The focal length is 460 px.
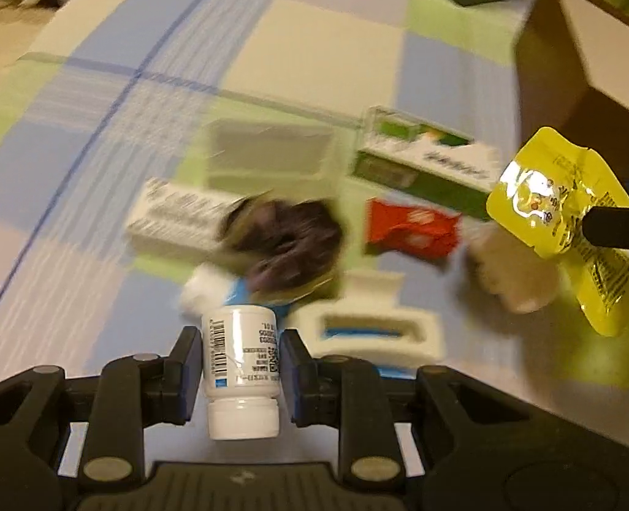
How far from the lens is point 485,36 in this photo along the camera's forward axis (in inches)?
19.40

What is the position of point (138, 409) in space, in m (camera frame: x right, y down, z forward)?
(-0.032, 0.029, 0.078)

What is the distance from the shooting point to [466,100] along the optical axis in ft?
1.36

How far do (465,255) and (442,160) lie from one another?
0.07 metres

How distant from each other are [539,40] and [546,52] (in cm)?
4.1

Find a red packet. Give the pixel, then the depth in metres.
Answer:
[410, 228], 0.295 metres

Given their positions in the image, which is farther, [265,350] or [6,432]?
[265,350]

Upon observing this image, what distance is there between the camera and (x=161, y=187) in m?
0.27

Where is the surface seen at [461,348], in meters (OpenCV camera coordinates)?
(0.097, 0.061, 0.286)

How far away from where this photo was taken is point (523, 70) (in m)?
0.43

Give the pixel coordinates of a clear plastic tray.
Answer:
(269, 152)

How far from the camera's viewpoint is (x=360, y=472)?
65 mm

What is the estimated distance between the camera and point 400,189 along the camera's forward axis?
338 millimetres

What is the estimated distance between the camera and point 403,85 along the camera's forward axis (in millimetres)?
407

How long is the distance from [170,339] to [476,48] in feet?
1.49

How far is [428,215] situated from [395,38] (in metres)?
0.25

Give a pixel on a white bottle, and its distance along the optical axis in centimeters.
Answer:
[241, 369], 14.4 centimeters

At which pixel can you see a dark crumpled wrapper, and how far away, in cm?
(290, 246), 23.1 cm

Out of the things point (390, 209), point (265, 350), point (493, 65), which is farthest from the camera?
point (493, 65)

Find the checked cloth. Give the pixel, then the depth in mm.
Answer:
(316, 42), 414 mm

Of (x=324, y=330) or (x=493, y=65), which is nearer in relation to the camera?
(x=324, y=330)

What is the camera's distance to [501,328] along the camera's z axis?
299 mm
